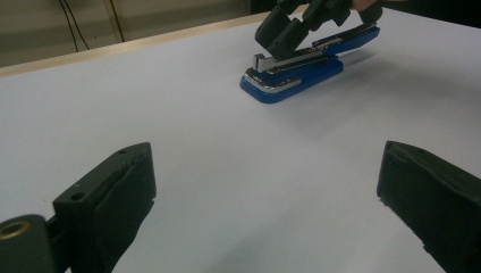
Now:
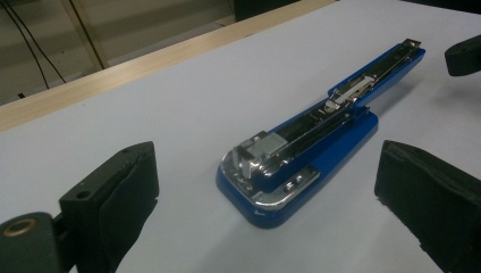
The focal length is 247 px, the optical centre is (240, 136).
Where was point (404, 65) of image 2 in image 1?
[364, 34]
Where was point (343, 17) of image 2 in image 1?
hidden
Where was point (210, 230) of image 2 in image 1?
[236, 102]
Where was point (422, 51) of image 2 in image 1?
[378, 29]
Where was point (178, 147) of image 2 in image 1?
[216, 70]
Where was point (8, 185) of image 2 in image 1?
[114, 80]
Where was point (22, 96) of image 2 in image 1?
hidden
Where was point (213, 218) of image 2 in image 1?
[238, 99]
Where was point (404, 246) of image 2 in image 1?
[342, 114]
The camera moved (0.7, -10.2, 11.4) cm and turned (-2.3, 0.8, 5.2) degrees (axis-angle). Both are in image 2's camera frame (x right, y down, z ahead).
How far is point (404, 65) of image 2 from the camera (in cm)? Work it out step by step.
In image 1: (364, 34)
Lens distortion: small
Without the rotation = (364, 34) rotated by (2.3, -0.8, -5.2) degrees = (352, 12)
Parallax in y = 12 - 65 = -53 px
Pixels from centre = 12 - 136 = -124 px
Depth = (focal length * move down - pixels from centre * move ahead) / parallax = (247 * (-10.2) - (-124) * 11.4) / (-53) = (-2519.4 - (-1413.6)) / (-53) = -1105.8 / (-53) = 20.9 cm
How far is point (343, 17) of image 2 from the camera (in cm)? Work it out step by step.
In image 1: hidden, so can't triangulate
Depth by eye ≈ 37.7 cm
